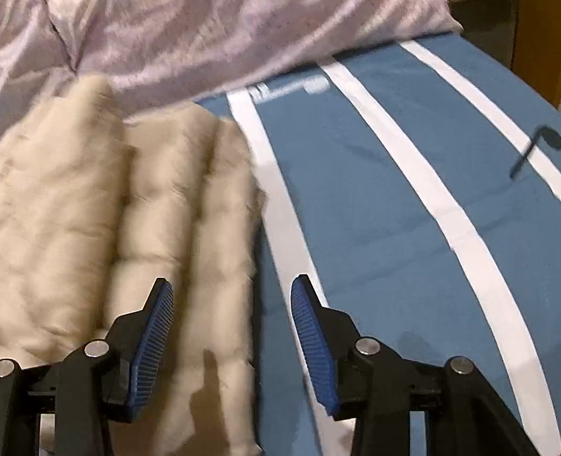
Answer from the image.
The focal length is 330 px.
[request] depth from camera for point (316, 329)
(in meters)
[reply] 0.089 meters
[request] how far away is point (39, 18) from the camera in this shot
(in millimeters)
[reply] 315 millimeters
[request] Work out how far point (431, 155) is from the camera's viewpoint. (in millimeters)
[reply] 278 millimeters
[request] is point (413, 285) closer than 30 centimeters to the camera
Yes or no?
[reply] Yes
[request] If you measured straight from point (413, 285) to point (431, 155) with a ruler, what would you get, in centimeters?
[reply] 13.0 centimeters
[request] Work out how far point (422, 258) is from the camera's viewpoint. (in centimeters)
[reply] 22.8 centimeters
